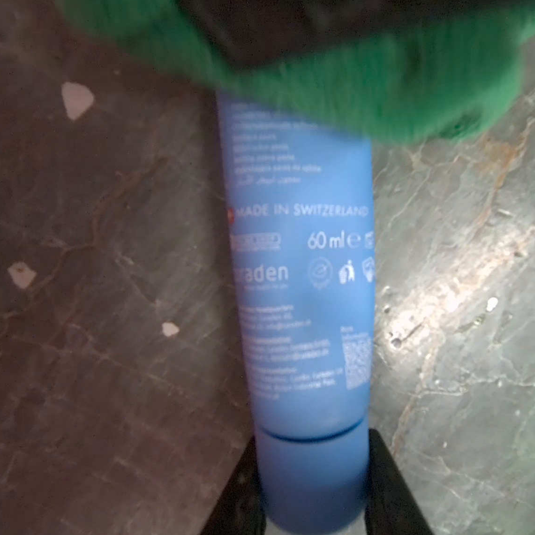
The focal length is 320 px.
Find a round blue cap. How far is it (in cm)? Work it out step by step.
Pixel: (312, 476)
Endpoints: (261, 483), (367, 474)
Apparent span = sqrt((367 - 261)**2 + (483 - 474)**2) = 106 px
Physical span ~ 2.5 cm
Depth = focal length * physical span / apparent span = 320 * 2.5 / 106 = 7.5 cm
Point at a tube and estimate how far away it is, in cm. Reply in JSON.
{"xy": [322, 363], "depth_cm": 6.9}
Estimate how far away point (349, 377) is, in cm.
7.1
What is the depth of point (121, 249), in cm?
9.0
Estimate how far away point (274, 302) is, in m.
0.068
